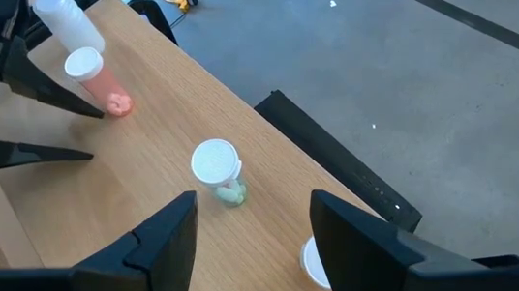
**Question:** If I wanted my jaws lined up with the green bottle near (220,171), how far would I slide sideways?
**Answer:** 0.6 in to the left

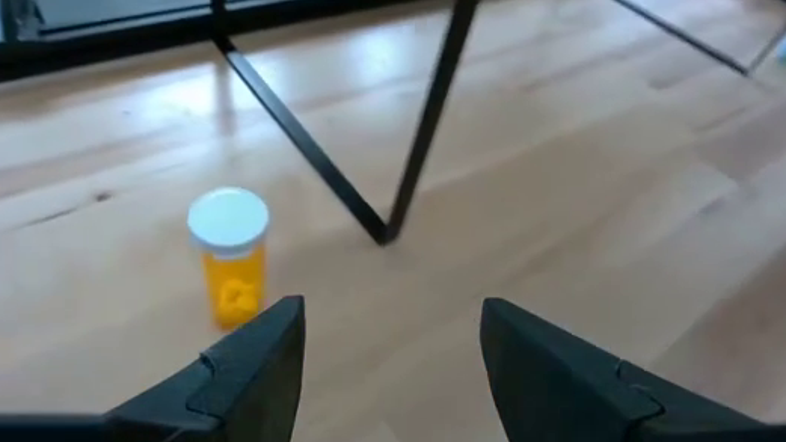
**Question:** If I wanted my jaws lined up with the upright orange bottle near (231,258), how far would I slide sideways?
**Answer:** 2.0 in to the left

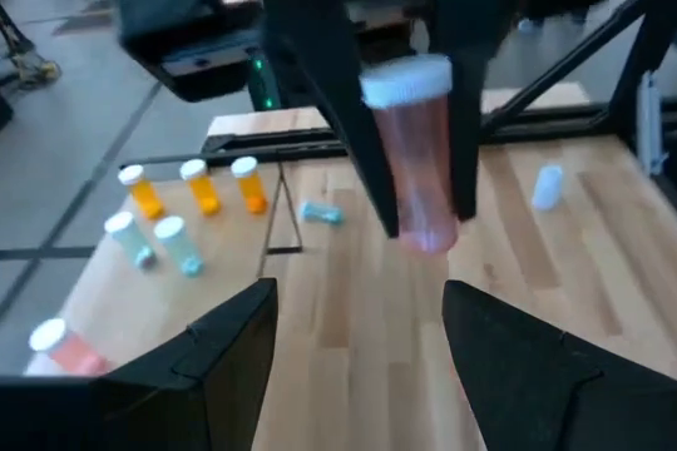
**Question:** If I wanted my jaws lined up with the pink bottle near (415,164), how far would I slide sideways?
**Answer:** 0.5 in to the right

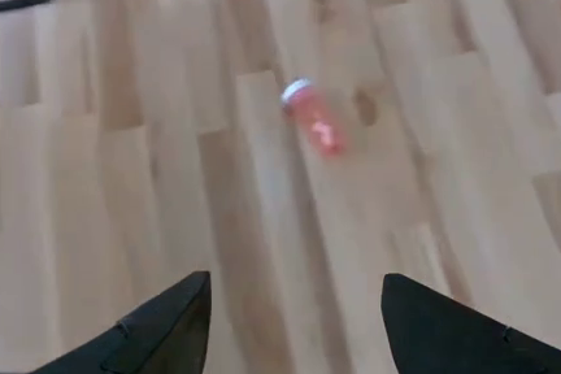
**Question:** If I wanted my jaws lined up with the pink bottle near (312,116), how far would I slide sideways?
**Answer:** 1.1 in to the right

